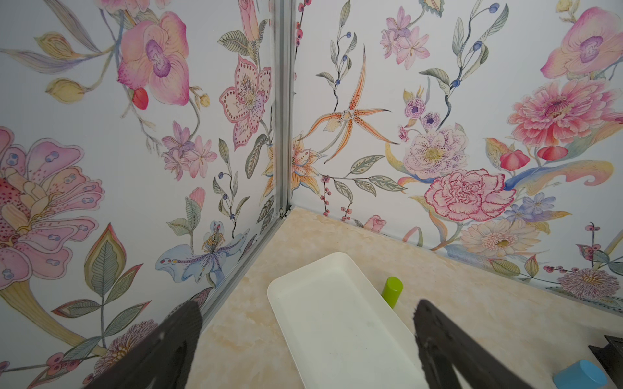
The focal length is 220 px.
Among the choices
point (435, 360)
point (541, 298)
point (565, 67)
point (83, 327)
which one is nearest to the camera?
point (435, 360)

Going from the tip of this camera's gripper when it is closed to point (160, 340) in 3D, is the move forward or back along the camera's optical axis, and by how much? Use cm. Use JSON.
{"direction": "back", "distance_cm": 2.4}

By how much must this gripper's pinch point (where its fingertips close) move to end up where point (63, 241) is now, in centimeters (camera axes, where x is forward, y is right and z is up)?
(12.2, -24.5, 0.2)

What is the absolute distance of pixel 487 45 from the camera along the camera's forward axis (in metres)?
0.366

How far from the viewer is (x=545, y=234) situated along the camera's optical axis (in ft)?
1.518

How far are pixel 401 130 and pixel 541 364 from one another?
456 mm

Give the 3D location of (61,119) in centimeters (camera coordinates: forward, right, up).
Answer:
(19.4, -22.0, 5.8)

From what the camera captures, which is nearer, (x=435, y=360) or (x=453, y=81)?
(x=435, y=360)

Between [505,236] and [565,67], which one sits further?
[505,236]

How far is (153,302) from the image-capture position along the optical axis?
341mm

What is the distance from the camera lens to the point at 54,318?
0.227 meters

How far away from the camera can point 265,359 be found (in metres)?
0.345

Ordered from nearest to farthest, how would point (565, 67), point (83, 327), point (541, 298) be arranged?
point (83, 327)
point (565, 67)
point (541, 298)

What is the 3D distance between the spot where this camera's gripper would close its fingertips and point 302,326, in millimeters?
344

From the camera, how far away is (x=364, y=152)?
53.1 cm

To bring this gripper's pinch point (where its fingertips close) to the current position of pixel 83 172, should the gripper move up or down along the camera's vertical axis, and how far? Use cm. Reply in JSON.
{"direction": "up", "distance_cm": 6.7}

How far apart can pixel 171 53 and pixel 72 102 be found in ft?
0.389

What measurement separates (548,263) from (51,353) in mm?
850

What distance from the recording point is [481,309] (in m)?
0.440

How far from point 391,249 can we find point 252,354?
37.7cm

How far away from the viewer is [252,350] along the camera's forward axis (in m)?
0.355

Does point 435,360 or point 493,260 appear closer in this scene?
point 435,360

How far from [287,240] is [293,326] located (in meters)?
0.198

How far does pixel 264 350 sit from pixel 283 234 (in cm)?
25.3

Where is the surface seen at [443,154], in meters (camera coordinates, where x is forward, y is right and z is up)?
(0.468, 0.290, 0.071)

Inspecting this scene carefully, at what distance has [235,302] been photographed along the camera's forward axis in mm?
415

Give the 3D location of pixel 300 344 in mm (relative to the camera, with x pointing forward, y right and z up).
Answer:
(368, -14, -244)
